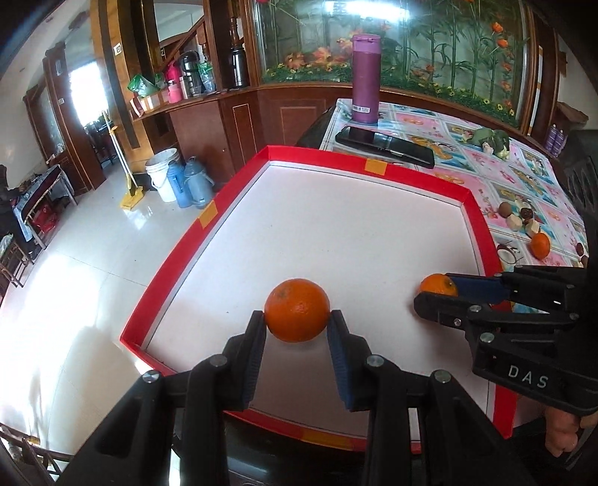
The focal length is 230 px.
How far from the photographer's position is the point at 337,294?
0.521 ft

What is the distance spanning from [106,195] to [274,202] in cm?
295.9

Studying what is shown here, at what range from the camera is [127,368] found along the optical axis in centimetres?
82.7

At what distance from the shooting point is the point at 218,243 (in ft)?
0.636

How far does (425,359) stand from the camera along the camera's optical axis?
125 millimetres

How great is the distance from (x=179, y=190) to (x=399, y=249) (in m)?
1.620

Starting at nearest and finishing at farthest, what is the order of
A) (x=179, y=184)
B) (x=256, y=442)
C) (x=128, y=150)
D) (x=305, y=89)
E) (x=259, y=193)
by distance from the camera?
(x=256, y=442)
(x=259, y=193)
(x=305, y=89)
(x=179, y=184)
(x=128, y=150)

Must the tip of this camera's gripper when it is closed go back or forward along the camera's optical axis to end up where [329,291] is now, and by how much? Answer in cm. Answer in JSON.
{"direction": "forward", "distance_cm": 3.0}

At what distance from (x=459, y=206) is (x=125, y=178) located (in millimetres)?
3237

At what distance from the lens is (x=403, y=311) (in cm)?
14.8

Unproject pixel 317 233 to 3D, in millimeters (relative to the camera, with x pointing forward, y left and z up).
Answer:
(197, -18, 21)

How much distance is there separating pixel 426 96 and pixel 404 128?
938 millimetres

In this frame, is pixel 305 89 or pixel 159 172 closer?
pixel 305 89

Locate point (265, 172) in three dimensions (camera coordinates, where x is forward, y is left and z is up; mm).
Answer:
(267, 36, 104)

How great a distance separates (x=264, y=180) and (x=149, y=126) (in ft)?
6.220

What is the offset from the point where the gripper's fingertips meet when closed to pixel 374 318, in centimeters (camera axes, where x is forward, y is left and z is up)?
(1.6, -5.4, -0.6)

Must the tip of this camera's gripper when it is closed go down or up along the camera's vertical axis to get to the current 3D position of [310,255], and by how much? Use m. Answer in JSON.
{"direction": "up", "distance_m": 0.037}

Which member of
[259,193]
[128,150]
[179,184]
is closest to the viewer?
[259,193]

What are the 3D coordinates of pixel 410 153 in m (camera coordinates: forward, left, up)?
(0.310, -0.185, 0.169)

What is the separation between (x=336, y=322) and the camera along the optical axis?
10.9cm

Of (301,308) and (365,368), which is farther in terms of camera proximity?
(301,308)

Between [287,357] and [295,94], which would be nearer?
[287,357]

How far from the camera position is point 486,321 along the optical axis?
77mm

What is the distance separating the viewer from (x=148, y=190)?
72.35 inches

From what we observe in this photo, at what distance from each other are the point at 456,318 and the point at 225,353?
12.2 centimetres

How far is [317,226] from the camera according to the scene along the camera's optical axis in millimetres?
203

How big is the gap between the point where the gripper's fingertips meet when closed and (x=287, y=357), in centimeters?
2.7
